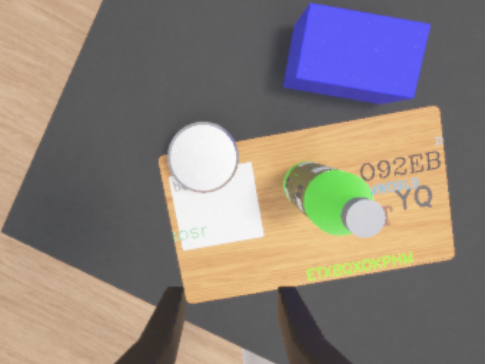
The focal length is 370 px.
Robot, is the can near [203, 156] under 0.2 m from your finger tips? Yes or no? No
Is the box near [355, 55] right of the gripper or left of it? Right
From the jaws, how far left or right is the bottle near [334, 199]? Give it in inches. Right 3.5 in
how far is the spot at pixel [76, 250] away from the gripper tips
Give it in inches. 17.3 in
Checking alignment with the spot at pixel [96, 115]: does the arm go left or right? Left
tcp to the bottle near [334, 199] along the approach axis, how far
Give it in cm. 22.2 cm
